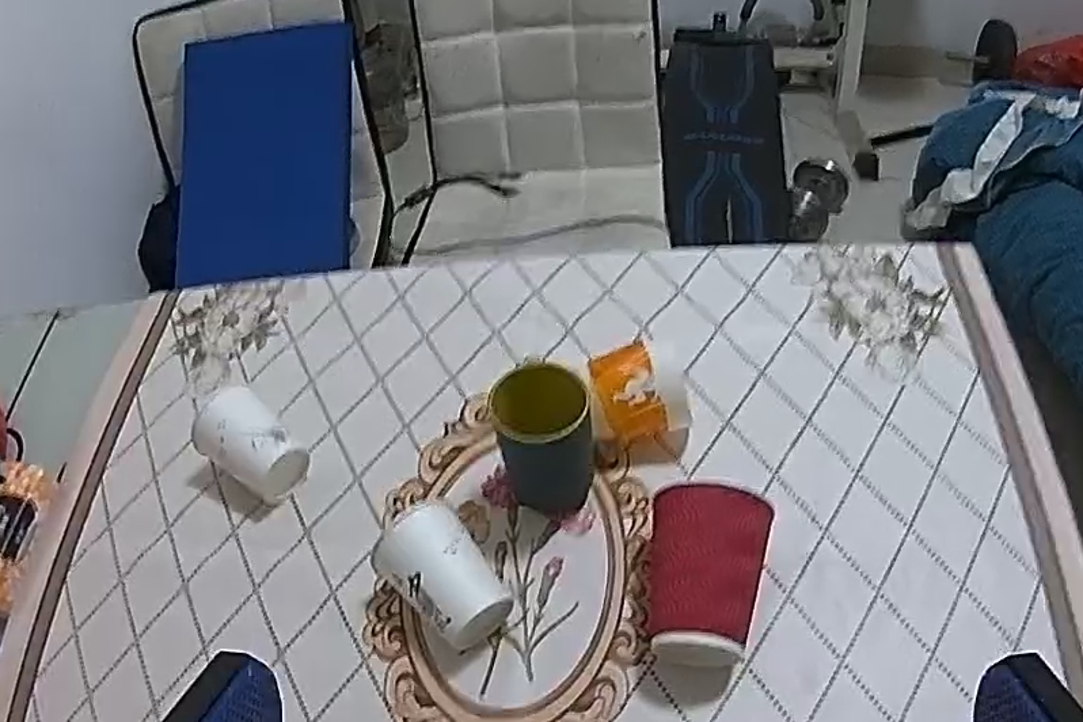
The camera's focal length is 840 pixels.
Considering the gripper fingers open to 0.047 m, is the dark cup @ (546, 439) too wide to fit between them? Format: JSON
Answer: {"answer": true}
Toward which side of the frame must the red cup @ (705, 574) be moved to get to the white cup @ (444, 578)? Say left or right. Format: JSON
Answer: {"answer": "left"}
For the white cup @ (444, 578), the stationary target, which direction must the orange cup @ (641, 388) be moved horizontally in the image? Format: JSON
Answer: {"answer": "left"}
